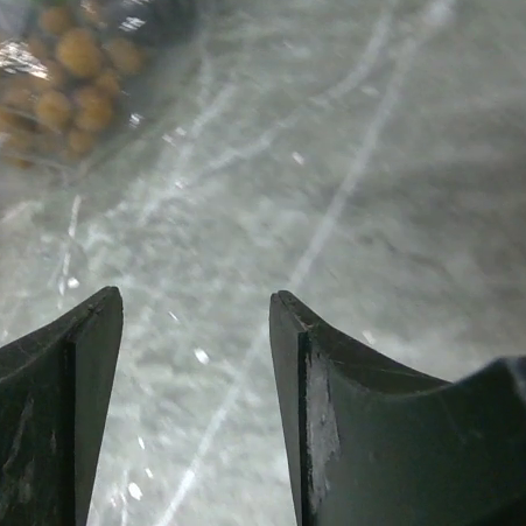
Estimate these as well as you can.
If the robot turns its camera a little to the right, does the tan round fruit at pixel <78, 53> move toward the middle of the view? Format: JSON
Answer:
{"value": "no"}
To close the sideways distance to the tan round fruit at pixel <78, 53>, should the arm shift right or left as seen by the wrist camera? Format: JSON
Answer:
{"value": "left"}
